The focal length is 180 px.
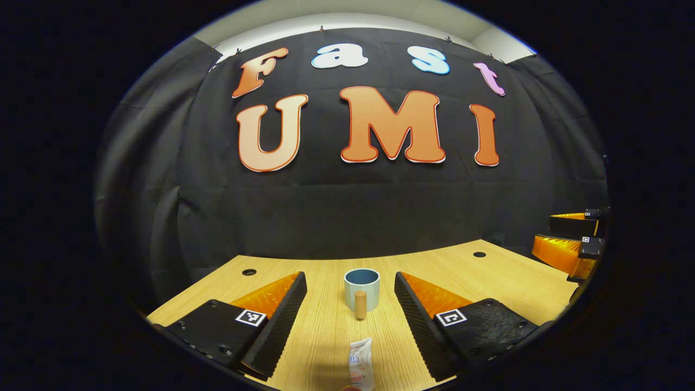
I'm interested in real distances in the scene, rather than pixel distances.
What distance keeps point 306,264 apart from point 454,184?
26.53 inches

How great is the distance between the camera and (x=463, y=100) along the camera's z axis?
0.517 meters

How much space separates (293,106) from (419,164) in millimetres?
529

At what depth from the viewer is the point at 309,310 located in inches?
12.97

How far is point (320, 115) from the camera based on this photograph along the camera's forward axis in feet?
1.800

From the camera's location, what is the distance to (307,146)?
575mm

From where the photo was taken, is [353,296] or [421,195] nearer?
[353,296]

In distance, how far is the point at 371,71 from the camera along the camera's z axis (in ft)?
1.665

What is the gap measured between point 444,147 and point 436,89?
30.6 centimetres

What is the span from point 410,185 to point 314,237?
42.1 cm

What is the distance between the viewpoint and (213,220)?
0.615m

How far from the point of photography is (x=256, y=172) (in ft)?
1.969

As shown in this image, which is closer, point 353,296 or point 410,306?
point 410,306

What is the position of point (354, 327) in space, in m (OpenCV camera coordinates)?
(0.013, 0.301, 0.267)

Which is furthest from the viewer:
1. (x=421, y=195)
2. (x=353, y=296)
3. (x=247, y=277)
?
(x=421, y=195)

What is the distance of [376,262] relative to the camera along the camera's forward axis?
59.5 cm

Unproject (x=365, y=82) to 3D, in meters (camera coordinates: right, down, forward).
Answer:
(0.068, -0.510, 0.518)

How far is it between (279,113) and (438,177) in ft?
2.201

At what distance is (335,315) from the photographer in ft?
1.027

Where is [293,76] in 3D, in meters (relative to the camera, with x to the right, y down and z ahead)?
(-0.223, -0.574, 0.512)

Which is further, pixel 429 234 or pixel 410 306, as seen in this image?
pixel 429 234

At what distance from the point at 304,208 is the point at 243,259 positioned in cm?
38.8

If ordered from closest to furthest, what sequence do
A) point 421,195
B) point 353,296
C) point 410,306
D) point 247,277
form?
point 410,306
point 353,296
point 247,277
point 421,195
